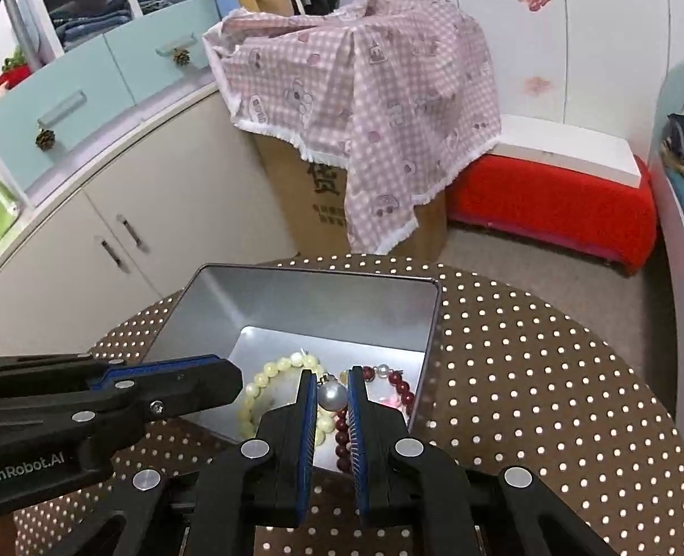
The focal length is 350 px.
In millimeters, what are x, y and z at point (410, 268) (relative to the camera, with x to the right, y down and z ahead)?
(51, -7, 258)

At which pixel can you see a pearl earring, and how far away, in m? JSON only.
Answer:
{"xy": [333, 396], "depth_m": 0.120}

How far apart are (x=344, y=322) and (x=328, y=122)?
61.5cm

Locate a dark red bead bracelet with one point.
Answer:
(400, 386)

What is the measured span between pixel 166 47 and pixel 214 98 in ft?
0.748

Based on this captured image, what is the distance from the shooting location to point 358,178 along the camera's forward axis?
70.3 cm

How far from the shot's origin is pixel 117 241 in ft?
2.331

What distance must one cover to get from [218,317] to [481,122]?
1077 mm

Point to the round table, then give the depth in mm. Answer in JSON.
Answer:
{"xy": [533, 403], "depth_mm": 165}

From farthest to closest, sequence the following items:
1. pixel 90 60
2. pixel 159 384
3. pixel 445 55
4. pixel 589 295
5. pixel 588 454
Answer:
pixel 589 295 → pixel 445 55 → pixel 90 60 → pixel 588 454 → pixel 159 384

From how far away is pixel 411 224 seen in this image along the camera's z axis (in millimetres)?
808

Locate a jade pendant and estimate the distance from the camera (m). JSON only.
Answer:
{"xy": [273, 375], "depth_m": 0.210}

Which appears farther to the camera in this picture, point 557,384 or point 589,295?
point 589,295

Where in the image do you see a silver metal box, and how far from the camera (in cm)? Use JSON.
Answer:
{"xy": [313, 302], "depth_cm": 19.7}

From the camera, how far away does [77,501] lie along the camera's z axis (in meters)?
0.167

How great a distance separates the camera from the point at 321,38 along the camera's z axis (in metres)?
0.606

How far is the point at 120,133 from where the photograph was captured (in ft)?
2.396

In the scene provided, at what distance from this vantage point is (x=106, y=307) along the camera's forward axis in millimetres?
714

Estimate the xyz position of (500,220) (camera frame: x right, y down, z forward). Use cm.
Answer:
(56.6, -21.1, 115.3)

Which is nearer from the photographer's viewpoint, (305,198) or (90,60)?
(90,60)

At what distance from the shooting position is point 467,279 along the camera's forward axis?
0.780ft

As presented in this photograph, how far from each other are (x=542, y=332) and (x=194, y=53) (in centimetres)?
108.3
